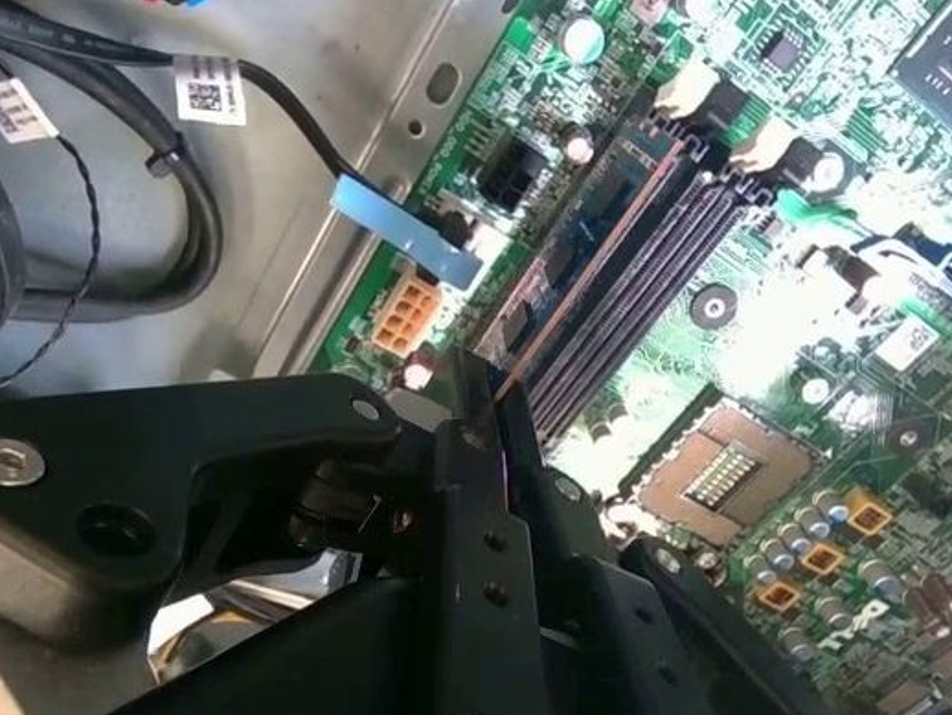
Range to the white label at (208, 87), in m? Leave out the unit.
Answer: 0.146
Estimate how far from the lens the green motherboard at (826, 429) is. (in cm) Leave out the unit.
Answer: 20.3
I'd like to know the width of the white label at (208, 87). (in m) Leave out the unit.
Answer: 0.013
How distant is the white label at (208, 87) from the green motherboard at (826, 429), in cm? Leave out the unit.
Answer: 17.9
